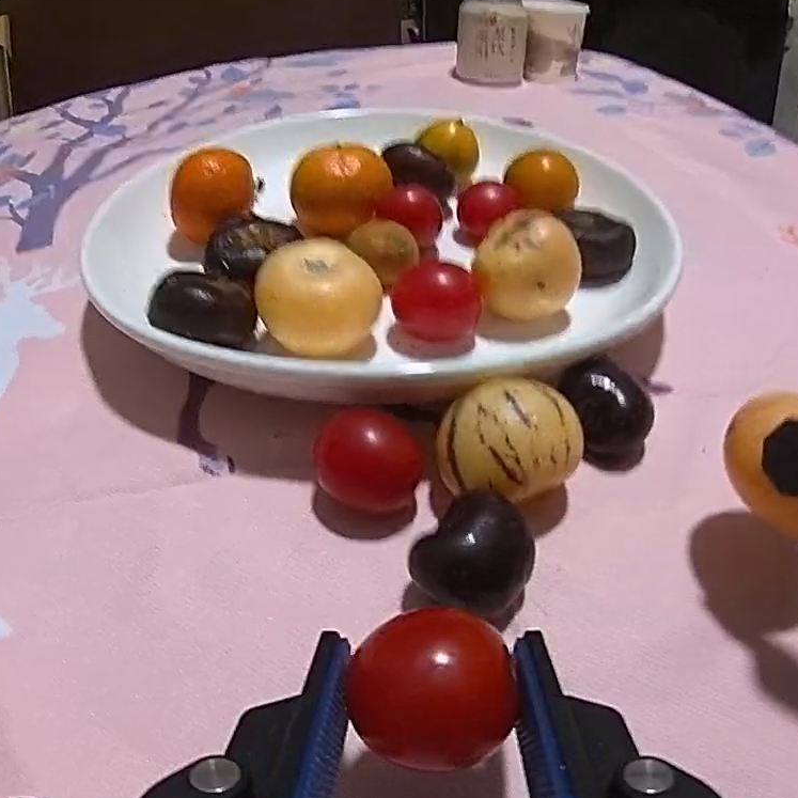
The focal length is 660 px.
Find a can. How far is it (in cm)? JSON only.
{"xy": [493, 40], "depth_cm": 50.1}
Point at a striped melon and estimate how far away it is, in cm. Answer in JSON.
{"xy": [509, 440], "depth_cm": 17.0}
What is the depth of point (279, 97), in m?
0.49
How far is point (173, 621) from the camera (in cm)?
16.3
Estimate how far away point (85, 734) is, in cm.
13.8
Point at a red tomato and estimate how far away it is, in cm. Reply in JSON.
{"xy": [434, 697], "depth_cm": 10.4}
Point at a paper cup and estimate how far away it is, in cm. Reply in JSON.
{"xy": [553, 40], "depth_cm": 52.1}
